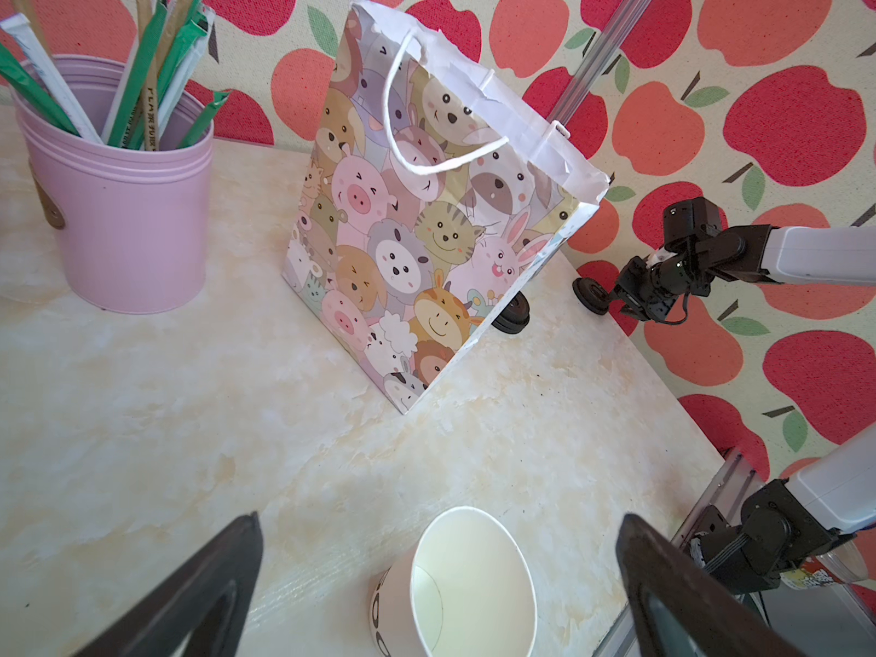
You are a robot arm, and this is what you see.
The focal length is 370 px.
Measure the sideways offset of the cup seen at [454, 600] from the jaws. 0.7in right.
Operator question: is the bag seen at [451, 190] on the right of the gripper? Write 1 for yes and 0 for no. 1
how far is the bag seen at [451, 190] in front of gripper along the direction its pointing Around 8.7in.
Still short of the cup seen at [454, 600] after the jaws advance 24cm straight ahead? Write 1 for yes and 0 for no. 0
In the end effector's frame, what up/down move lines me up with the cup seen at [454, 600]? 9.8in down.
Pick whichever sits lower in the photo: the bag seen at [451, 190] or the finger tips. The finger tips.
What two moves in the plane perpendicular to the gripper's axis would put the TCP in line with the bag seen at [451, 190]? 0.5in right; 1.8in up.
